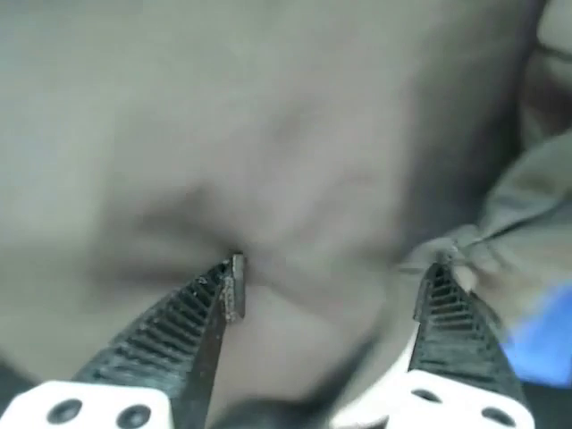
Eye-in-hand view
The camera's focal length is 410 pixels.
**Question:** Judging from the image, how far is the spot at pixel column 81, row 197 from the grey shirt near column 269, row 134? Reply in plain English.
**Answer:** From the spot at pixel column 81, row 197 to the grey shirt near column 269, row 134 it is 7.7 cm.

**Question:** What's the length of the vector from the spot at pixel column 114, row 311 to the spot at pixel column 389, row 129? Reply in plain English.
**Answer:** A string stretched from the spot at pixel column 114, row 311 to the spot at pixel column 389, row 129 would measure 13.0 cm.

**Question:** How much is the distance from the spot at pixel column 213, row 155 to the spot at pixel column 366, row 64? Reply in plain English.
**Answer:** Between the spot at pixel column 213, row 155 and the spot at pixel column 366, row 64, the distance is 7.1 cm.

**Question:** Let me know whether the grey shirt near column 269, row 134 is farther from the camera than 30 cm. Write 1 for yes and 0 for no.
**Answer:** 0

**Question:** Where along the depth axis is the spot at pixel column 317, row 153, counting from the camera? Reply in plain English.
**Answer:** Seen from the camera, the spot at pixel column 317, row 153 lies at a depth of 15.8 cm.

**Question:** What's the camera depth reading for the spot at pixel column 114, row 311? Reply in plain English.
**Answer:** From the viewpoint of this photo, the spot at pixel column 114, row 311 is 16.2 cm away.

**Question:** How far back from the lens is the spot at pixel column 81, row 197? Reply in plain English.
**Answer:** Seen from the camera, the spot at pixel column 81, row 197 lies at a depth of 15.9 cm.

